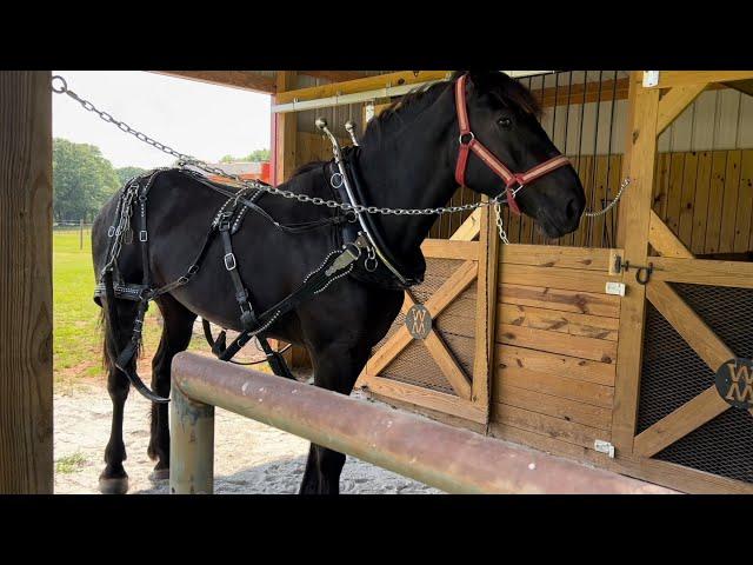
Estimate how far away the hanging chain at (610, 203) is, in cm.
339.6
